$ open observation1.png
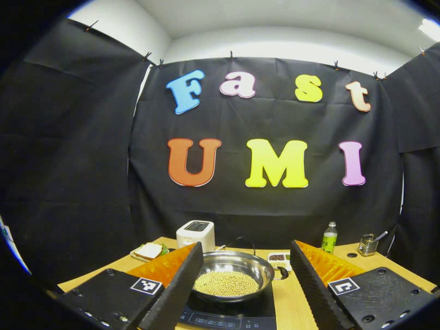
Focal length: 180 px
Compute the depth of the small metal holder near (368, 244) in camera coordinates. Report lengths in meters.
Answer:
0.469 metres
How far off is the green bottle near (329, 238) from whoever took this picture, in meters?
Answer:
0.538 metres
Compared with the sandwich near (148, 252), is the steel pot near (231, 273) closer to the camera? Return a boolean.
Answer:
True
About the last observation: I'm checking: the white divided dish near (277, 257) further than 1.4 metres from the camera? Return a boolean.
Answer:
False
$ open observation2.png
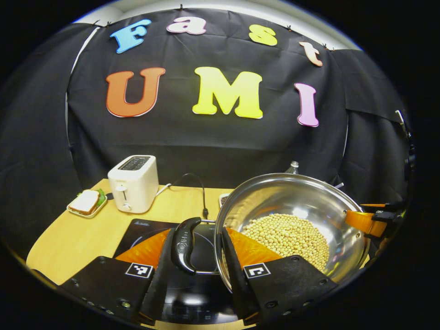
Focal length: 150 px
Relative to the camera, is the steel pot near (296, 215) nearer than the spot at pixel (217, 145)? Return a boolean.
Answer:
True
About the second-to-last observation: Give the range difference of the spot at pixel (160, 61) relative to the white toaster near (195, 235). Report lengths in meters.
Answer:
0.562 metres
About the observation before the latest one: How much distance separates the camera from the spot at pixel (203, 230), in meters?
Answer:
0.662 metres
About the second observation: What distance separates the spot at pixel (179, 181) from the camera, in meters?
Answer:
0.720 metres
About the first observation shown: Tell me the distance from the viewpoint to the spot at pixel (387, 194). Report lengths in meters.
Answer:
0.639 metres
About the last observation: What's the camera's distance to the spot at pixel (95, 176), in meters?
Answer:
0.617 metres
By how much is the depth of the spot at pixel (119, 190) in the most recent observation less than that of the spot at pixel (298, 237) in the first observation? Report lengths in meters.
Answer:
0.456 metres
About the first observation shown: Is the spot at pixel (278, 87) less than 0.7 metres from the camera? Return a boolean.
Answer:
False
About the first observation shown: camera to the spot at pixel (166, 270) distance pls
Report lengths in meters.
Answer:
0.089 metres
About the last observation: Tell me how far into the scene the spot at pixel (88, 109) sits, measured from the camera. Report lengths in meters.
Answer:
0.476 metres
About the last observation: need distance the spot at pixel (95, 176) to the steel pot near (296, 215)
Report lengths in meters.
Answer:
0.943 metres
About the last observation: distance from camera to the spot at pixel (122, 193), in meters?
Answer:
0.371 metres
